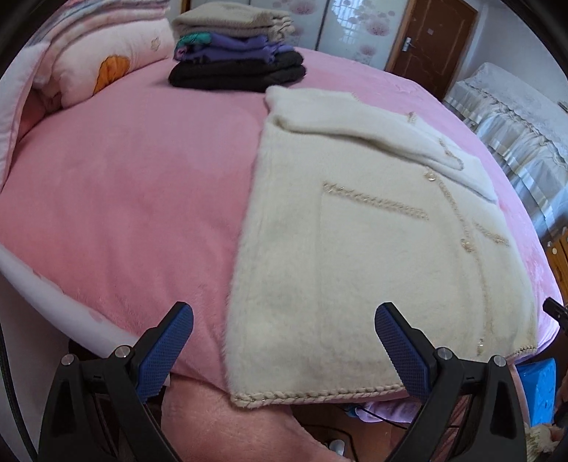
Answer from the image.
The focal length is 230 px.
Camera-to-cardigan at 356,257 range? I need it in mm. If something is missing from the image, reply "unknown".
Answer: Approx. 196 mm.
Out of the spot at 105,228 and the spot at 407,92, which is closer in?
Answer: The spot at 105,228.
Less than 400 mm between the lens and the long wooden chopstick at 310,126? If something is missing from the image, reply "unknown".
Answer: unknown
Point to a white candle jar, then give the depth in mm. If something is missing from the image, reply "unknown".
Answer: unknown
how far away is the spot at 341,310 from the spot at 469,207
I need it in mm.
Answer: Approx. 320 mm.
